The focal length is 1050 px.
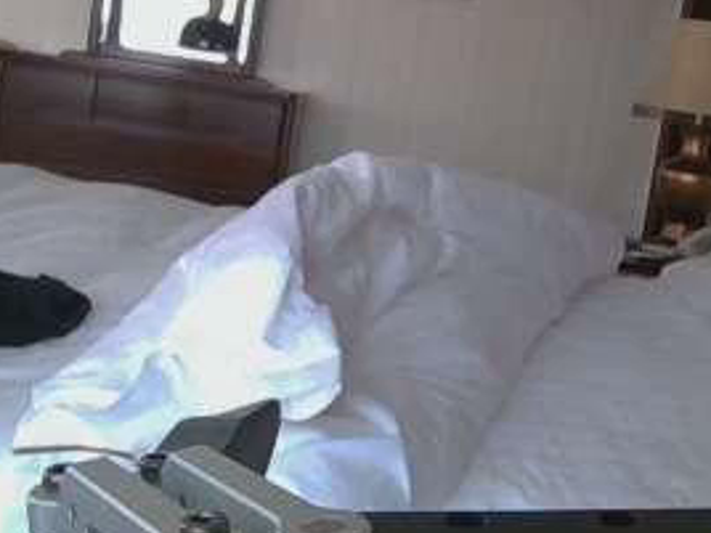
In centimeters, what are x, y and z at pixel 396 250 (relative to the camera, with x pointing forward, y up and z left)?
(131.3, 2.1, -5.3)

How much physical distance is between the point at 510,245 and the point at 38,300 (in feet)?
2.279

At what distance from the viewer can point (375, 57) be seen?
4.429 m

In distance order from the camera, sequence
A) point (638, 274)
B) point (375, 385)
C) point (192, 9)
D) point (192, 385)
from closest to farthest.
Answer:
point (192, 385), point (375, 385), point (638, 274), point (192, 9)

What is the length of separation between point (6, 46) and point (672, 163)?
249.3 centimetres

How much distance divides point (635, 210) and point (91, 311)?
345.4 cm

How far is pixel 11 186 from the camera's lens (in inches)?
89.41

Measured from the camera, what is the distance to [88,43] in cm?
439.4

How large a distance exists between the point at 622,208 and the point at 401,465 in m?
3.729

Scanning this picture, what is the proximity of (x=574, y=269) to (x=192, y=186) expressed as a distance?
2.339 m

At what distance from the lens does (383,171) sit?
1.328 metres

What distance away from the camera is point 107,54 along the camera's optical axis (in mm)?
4363

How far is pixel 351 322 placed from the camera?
1165 millimetres

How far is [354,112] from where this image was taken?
14.673 ft

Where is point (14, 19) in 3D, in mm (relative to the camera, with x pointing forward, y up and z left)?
(4433, 1029, 1407)

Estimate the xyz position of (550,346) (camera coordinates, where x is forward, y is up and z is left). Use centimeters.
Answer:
(177.5, -13.5, -33.2)

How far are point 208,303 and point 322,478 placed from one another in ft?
0.592

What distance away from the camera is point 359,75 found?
4444 millimetres

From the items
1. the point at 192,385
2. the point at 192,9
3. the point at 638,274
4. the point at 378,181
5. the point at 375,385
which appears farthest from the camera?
the point at 192,9

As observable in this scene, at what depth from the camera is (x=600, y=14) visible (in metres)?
4.370

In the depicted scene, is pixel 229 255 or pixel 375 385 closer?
pixel 229 255

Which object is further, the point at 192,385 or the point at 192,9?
the point at 192,9
